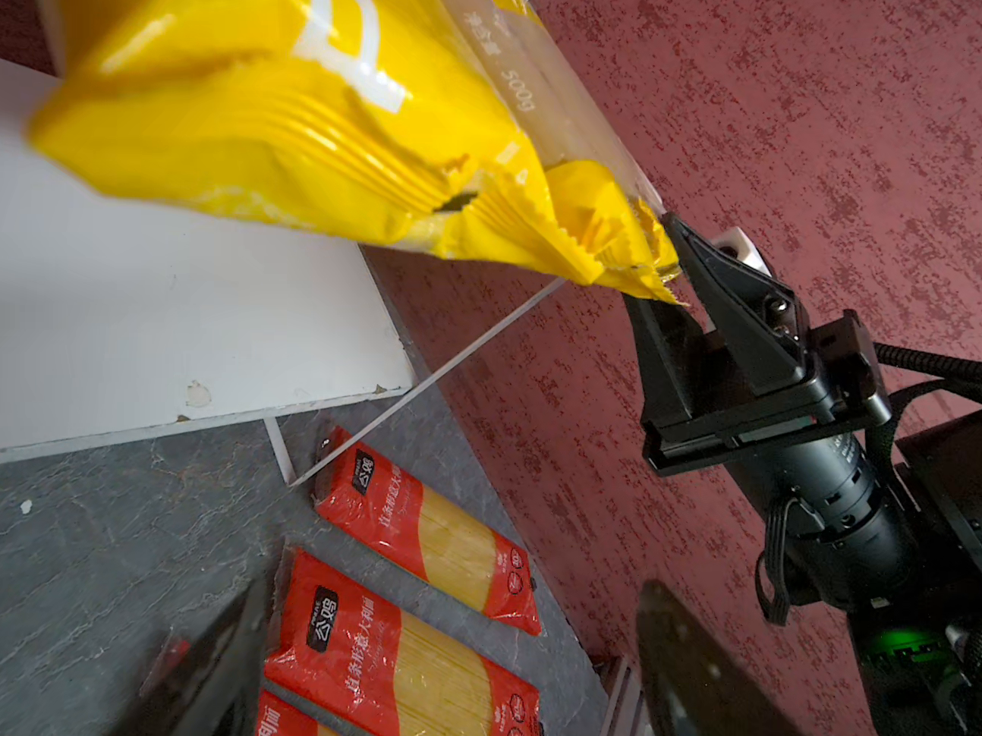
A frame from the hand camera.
In the comparison between the red spaghetti pack @ (383, 507) and the long yellow pasta pack @ (277, 87), the closer to the camera is the long yellow pasta pack.
